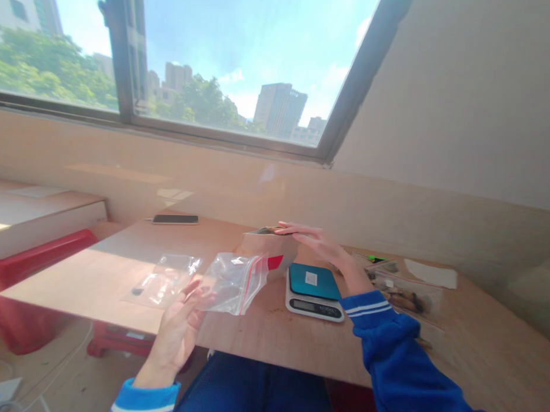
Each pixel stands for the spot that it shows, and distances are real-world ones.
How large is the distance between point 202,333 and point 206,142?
0.686m

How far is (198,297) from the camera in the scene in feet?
0.895

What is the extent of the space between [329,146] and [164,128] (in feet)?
1.869

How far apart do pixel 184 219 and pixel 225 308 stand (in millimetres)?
553

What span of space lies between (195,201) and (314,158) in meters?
0.602

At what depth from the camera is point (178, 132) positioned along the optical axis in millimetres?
631

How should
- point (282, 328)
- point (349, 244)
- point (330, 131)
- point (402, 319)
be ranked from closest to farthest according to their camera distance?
1. point (402, 319)
2. point (282, 328)
3. point (330, 131)
4. point (349, 244)

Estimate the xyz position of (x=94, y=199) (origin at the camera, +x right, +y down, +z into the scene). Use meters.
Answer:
(-0.768, -0.037, 0.735)

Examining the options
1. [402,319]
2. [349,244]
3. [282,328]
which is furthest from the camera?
[349,244]

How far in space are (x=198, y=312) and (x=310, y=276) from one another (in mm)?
325

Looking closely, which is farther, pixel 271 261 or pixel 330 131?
pixel 330 131

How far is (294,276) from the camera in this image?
512 millimetres

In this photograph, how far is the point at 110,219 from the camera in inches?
33.20

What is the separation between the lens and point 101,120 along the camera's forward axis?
619 mm

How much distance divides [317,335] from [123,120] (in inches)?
39.43

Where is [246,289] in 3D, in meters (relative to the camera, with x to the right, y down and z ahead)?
(-0.044, 0.172, 0.284)

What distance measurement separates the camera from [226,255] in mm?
365

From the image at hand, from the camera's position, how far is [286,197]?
90.2cm

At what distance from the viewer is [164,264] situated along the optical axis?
46.3cm

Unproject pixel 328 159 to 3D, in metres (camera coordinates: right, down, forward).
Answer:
(0.177, -0.208, 0.650)

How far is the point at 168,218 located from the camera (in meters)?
0.700

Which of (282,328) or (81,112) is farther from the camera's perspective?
(81,112)
